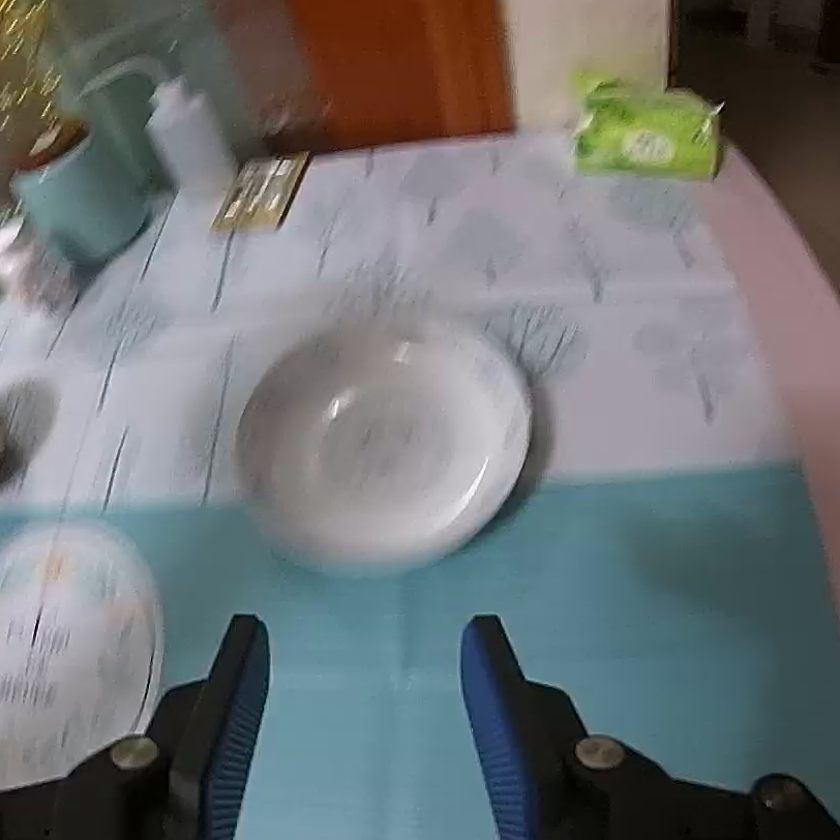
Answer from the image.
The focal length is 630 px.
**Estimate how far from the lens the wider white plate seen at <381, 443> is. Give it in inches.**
15.3 in.

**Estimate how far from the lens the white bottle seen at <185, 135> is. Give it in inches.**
20.7 in.

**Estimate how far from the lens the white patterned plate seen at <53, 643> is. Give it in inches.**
14.5 in.

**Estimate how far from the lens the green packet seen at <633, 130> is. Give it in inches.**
18.0 in.

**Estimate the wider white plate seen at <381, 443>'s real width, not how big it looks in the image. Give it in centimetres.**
17.3 cm.

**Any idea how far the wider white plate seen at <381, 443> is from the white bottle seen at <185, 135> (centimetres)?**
37.6 cm.

